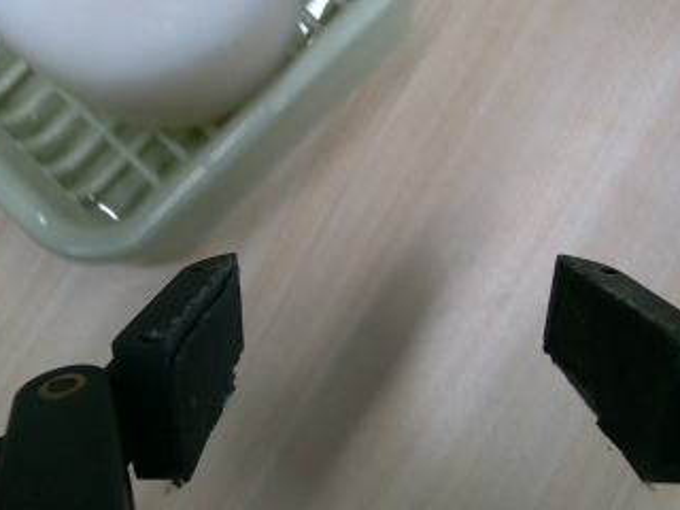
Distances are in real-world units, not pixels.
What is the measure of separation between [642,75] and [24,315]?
0.202 m

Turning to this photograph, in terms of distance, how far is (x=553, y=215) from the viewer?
0.141m

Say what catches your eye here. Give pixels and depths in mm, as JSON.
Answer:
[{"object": "pale green slotted plastic tray", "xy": [64, 202], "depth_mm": 113}, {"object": "egg", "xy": [132, 52], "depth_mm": 86}]

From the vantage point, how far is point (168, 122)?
0.106 m

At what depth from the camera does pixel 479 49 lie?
0.140 m

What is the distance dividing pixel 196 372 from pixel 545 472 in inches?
4.77

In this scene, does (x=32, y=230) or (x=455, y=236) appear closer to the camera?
(x=32, y=230)

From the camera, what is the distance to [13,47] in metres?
0.090

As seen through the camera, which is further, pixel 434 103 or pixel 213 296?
pixel 434 103

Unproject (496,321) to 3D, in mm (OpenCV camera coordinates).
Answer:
(48, 21, 141)

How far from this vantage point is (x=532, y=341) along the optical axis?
141mm

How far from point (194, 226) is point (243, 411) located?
57 millimetres

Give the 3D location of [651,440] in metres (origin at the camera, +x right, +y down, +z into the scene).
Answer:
(0.048, 0.029, 0.069)

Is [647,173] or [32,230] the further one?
[647,173]

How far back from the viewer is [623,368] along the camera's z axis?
7.5cm

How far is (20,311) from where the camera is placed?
0.137 m

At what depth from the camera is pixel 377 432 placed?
14.1 centimetres

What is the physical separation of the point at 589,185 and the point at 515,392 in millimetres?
68
